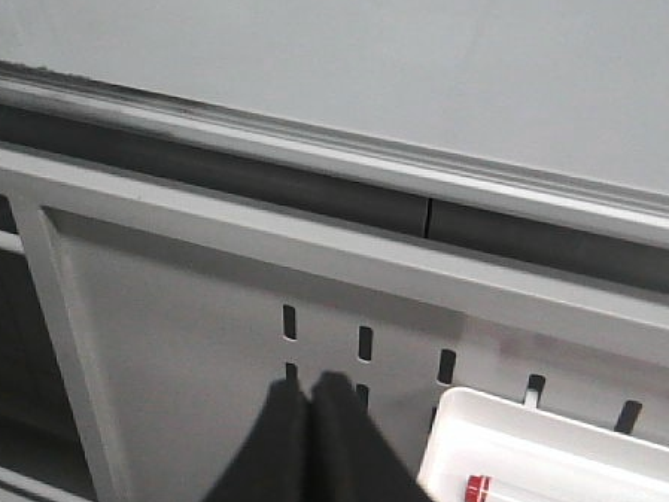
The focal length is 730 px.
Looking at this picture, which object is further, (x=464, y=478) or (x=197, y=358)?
(x=197, y=358)

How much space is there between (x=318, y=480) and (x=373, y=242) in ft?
0.734

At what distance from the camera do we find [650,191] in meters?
0.258

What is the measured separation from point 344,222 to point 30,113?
0.155 metres

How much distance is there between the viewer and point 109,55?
0.979 ft

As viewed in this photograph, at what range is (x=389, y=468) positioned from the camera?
0.085 m

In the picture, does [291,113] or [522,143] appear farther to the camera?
[291,113]

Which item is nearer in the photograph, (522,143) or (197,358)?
(522,143)

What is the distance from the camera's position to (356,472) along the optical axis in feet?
0.276

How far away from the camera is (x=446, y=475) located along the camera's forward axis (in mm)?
330

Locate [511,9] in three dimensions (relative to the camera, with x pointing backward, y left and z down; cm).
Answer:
(-23.4, -5.7, -7.7)

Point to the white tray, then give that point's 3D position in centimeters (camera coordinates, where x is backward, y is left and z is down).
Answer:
(489, 429), at (-34.6, -7.2, 8.3)

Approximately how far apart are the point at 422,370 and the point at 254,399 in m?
0.110

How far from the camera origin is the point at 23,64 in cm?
31.6

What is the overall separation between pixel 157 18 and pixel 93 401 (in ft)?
0.891

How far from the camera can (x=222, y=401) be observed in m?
0.428

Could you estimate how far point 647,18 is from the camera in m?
0.223

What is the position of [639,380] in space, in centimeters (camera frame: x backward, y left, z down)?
(-31.6, -12.9, 5.5)
